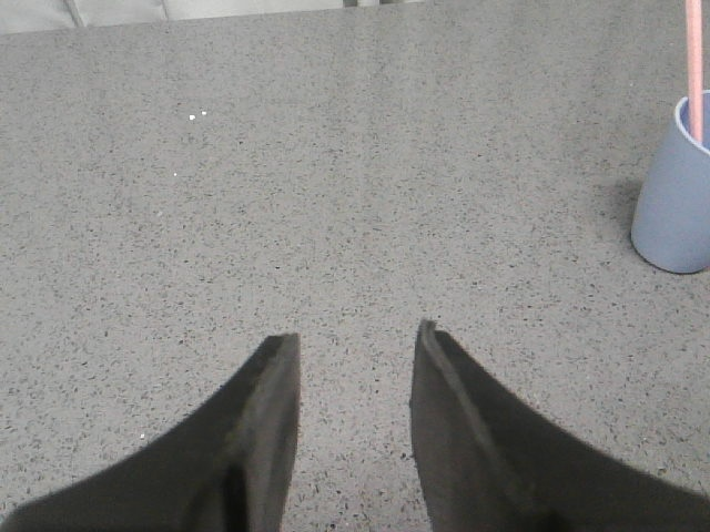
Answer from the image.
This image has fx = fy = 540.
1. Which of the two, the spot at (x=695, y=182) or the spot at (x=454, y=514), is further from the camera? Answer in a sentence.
The spot at (x=695, y=182) is the more distant one.
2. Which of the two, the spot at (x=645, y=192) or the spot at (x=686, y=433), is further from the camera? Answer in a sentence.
The spot at (x=645, y=192) is the more distant one.
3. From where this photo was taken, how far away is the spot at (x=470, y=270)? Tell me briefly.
38.0 centimeters.
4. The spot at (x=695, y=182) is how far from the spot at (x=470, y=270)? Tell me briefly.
approx 14.3 centimeters
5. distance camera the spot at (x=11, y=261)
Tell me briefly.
38.6 centimeters, roughly.
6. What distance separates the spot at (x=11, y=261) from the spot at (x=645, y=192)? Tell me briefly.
Roughly 43.8 centimeters.
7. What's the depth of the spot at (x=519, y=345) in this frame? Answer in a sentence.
That's 34.2 centimeters.
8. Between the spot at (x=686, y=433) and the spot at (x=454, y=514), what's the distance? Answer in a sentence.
It comes to 28.5 centimeters.
